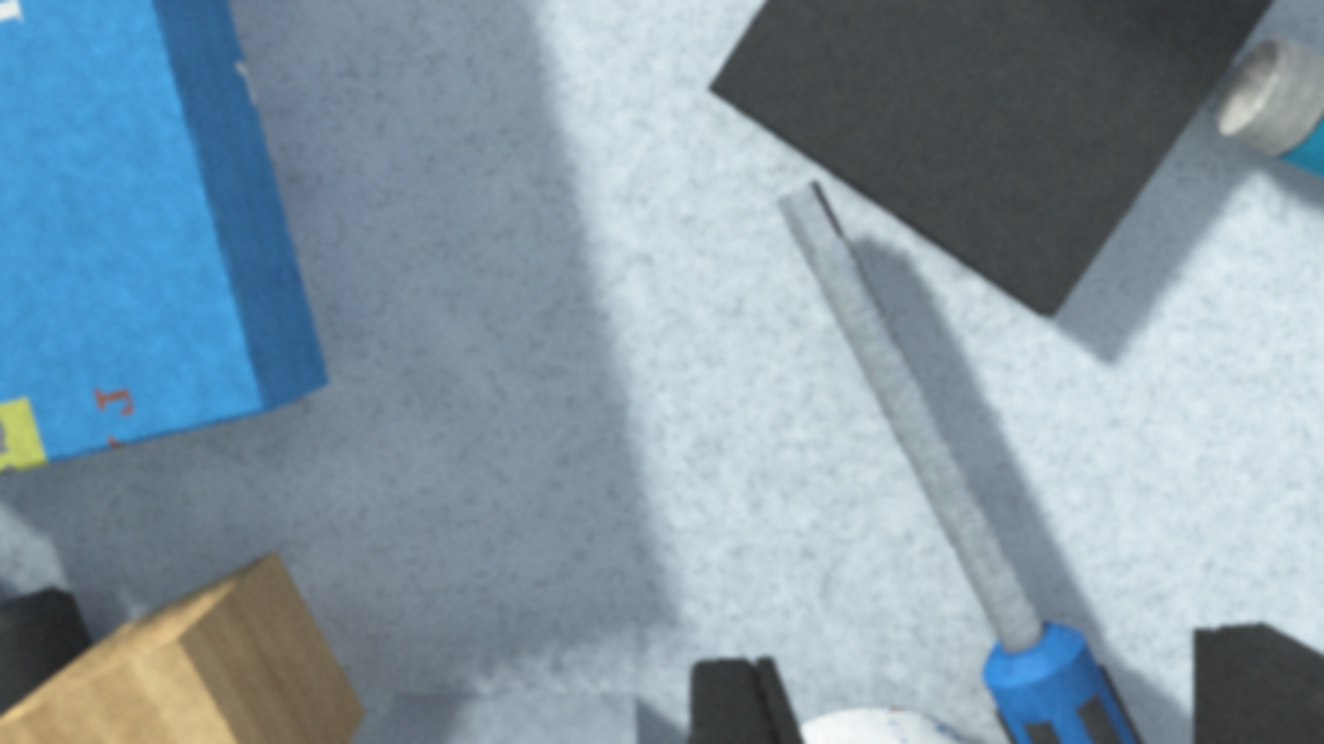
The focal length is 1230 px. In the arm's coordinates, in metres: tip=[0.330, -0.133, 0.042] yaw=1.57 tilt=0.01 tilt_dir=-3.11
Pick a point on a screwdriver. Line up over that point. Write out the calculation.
Screwdriver: at (1029, 655)
Where the gripper would land: (872, 579)
Offset right in the image ≈ 0.021 m
Offset up in the image ≈ -0.010 m
Image right, in the arm's axes = (cos(yaw), sin(yaw)) = (cos(1.57), sin(1.57)) = (0.001, 1.000)
Image up, in the arm's axes = (-sin(yaw), cos(yaw)) = (-1.000, 0.001)
Move = offset right × image right + offset up × image up = 0.021 × (0.001, 1.000) + (-0.010) × (-1.000, 0.001) = (0.010, 0.021) m
Goal = tip + move = (0.330, -0.133) + (0.010, 0.021) = (0.340, -0.112) m
Length of the move = √(0.010² + 0.021²) = 0.023 m
Lined up before moving (within 0.02 m)? 0.023 ≥ 0.02, so no
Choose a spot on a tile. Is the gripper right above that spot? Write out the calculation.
Tile: at (1002, 19)
Where the gripper would land: (872, 579)
Offset right in the image ≈ 0.022 m
Offset up in the image ≈ 0.091 m
Image right, in the arm's axes = (cos(yaw), sin(yaw)) = (cos(1.57), sin(1.57)) = (0.001, 1.000)
Image up, in the arm's axes = (-sin(yaw), cos(yaw)) = (-1.000, 0.001)
Move = offset right × image right + offset up × image up = 0.022 × (0.001, 1.000) + 0.091 × (-1.000, 0.001) = (-0.091, 0.022) m
Goal = tip + move = (0.330, -0.133) + (-0.091, 0.022) = (0.239, -0.111) m
Length of the move = √((-0.091)² + 0.022²) = 0.094 m
Lined up (within 0.02 m)? 0.094 ≥ 0.02, so no
